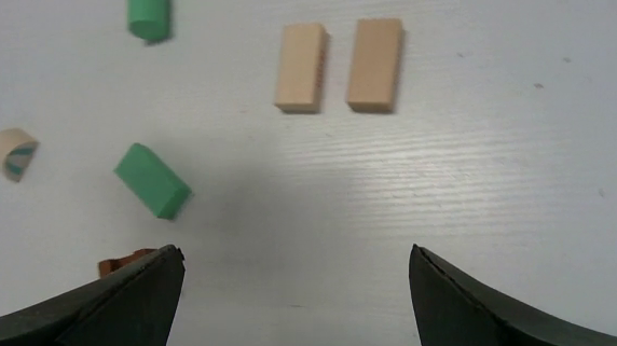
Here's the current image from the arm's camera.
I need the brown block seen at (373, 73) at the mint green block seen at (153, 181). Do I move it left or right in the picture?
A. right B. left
B
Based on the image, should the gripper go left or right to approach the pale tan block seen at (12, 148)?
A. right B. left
B
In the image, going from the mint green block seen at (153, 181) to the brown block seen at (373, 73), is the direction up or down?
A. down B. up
B
